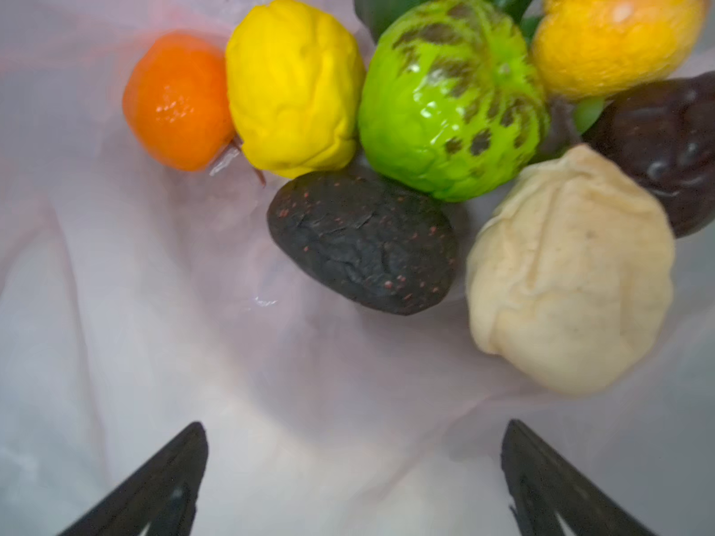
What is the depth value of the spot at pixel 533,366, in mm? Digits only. 112
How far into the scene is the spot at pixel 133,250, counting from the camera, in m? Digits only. 0.192
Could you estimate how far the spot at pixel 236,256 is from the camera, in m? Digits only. 0.181
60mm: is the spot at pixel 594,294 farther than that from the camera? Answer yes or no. yes
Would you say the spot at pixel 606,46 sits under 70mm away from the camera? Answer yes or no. no
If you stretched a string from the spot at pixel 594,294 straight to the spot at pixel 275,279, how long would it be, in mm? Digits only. 149
